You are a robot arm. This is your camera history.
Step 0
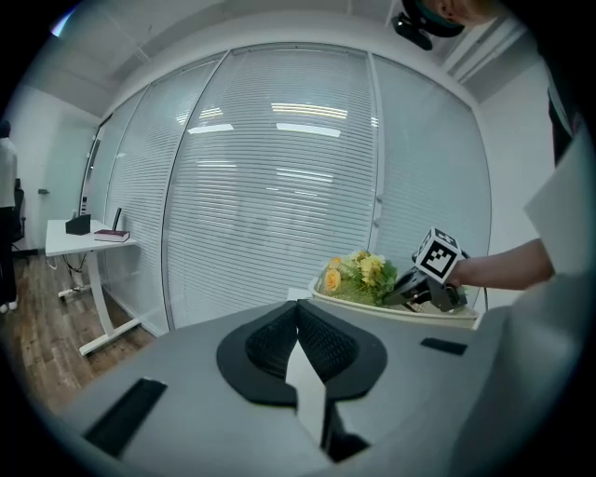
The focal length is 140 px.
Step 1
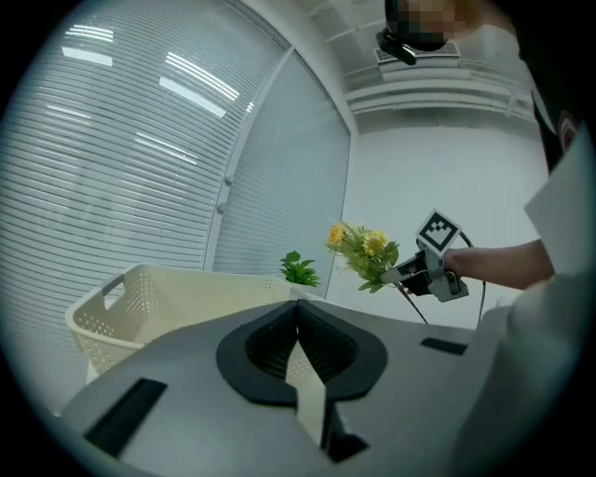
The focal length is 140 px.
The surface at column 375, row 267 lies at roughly 29.4cm from the camera.
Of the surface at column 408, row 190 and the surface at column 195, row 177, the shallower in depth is the surface at column 195, row 177.
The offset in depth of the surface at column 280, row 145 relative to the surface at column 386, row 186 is -61.6cm.
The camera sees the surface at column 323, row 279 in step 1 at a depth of 122.3cm.
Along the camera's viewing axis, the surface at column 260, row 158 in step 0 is 58.2cm out.
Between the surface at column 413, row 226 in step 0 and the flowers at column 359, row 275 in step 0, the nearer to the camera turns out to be the flowers at column 359, row 275 in step 0.
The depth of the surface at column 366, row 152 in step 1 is 144.9cm.
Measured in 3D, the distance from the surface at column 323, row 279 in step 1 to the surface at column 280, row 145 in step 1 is 108.0cm.
